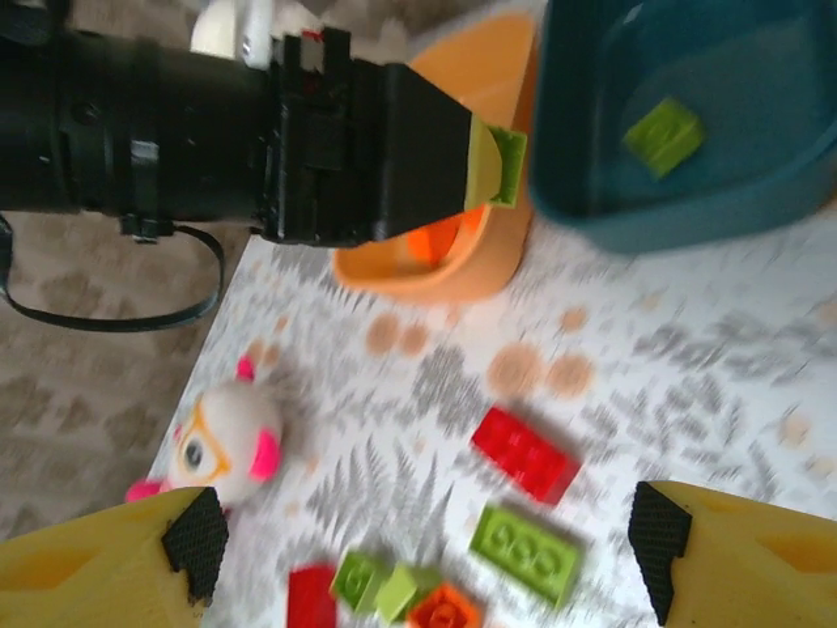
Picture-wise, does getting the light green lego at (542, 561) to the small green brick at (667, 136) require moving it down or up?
up

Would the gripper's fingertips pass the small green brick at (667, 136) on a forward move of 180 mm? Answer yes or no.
no

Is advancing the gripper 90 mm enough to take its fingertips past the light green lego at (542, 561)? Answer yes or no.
no

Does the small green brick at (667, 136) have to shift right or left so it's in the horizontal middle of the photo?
left

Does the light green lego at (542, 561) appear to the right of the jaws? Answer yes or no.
yes

